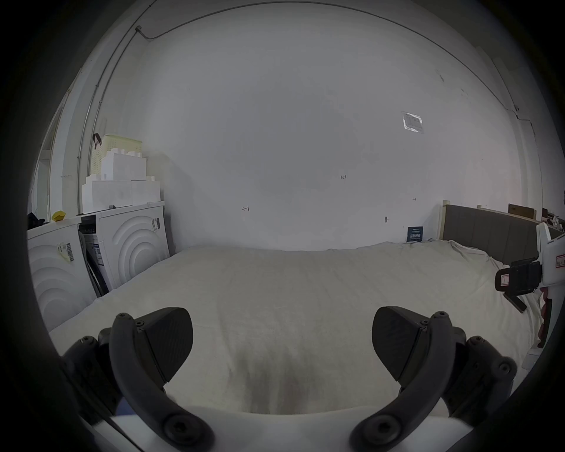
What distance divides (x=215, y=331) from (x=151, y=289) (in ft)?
1.20

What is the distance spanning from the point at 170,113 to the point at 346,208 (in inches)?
60.73

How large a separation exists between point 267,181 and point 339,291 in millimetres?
767

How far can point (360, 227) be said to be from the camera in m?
1.06

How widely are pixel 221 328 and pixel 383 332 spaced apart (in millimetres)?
422

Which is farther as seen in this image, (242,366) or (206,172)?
(206,172)

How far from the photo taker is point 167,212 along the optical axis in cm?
108.6

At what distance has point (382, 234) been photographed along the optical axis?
106.3cm

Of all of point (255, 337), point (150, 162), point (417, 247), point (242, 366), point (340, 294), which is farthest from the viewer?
point (150, 162)

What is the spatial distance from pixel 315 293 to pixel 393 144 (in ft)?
3.78

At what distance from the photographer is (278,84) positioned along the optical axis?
34.95 inches

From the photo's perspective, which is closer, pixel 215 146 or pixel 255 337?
pixel 255 337

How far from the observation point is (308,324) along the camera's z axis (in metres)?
0.39

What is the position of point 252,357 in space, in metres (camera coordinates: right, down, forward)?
(-0.066, 0.283, 0.286)

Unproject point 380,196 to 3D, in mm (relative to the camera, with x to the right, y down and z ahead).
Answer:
(674, -212, 1018)

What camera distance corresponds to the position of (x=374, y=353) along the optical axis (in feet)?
0.87

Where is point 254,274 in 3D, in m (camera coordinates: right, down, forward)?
(-0.120, 0.203, 0.689)

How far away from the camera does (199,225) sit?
1094 millimetres

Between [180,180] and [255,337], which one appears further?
[180,180]

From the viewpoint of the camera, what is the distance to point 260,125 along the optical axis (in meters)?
0.96

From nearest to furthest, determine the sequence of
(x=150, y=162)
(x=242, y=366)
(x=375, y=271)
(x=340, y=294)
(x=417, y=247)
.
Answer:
(x=242, y=366) → (x=340, y=294) → (x=375, y=271) → (x=417, y=247) → (x=150, y=162)

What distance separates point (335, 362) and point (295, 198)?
2.973ft

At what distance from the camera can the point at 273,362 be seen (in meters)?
0.27
